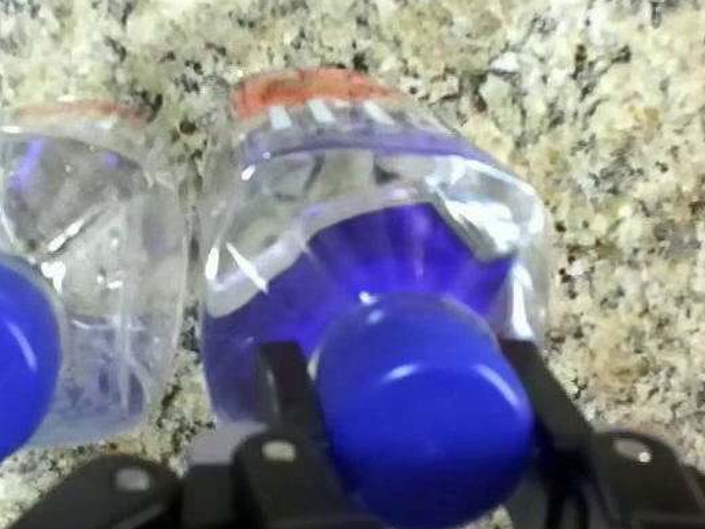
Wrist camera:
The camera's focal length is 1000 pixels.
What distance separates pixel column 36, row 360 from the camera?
about 13 cm

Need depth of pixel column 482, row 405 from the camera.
about 14 cm

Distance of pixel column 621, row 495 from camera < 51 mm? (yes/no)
no

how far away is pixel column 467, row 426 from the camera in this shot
about 14 cm

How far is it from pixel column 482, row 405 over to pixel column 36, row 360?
about 6 cm

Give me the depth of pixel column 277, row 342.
about 16 cm

